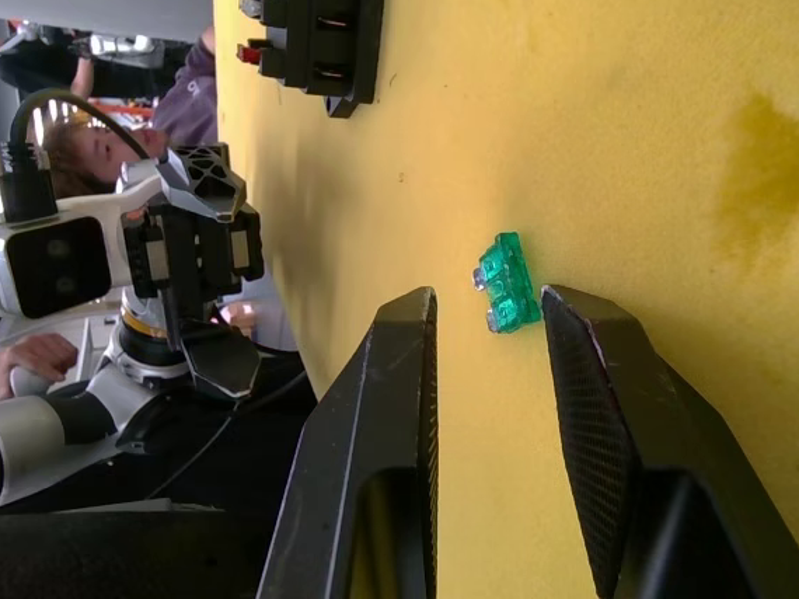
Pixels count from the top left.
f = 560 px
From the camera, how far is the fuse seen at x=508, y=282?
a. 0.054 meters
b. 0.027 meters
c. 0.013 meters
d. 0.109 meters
d
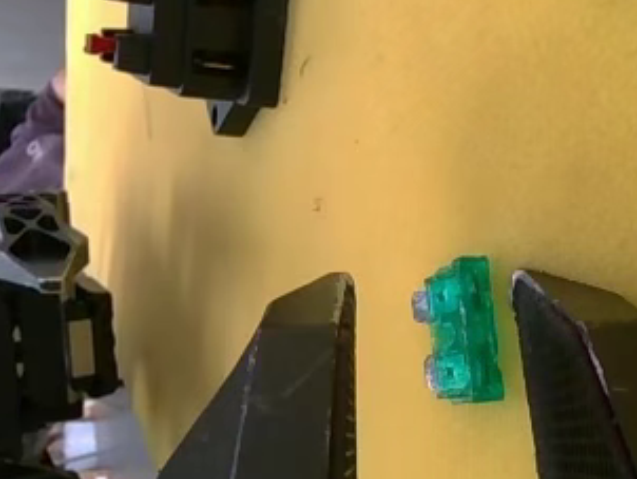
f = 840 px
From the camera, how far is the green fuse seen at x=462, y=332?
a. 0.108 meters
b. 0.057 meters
a
